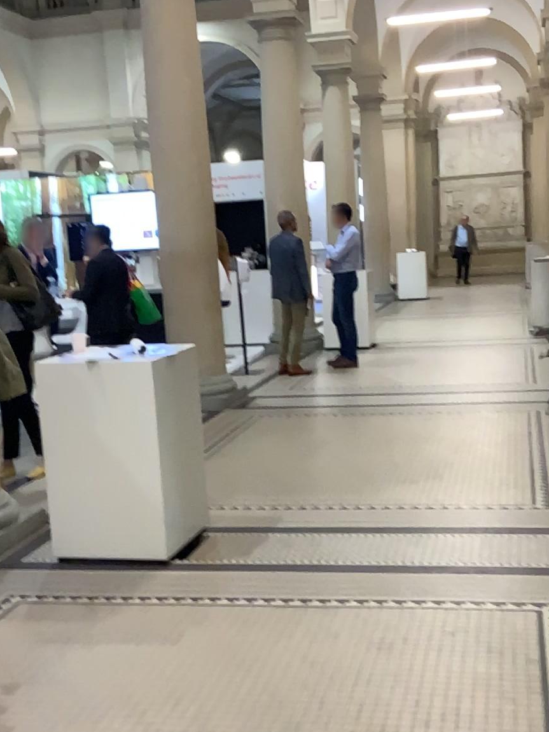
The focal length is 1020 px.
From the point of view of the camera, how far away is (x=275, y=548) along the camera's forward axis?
4.93 meters

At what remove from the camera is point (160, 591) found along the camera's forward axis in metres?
4.52

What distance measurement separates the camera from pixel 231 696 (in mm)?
3403

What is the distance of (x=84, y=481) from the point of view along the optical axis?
4.91 m

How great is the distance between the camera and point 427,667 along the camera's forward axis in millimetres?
3505

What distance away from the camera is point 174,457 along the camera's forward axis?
5.00 m

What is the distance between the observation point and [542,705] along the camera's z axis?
3159 millimetres

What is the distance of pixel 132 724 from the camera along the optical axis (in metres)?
3.25

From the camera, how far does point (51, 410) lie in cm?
493
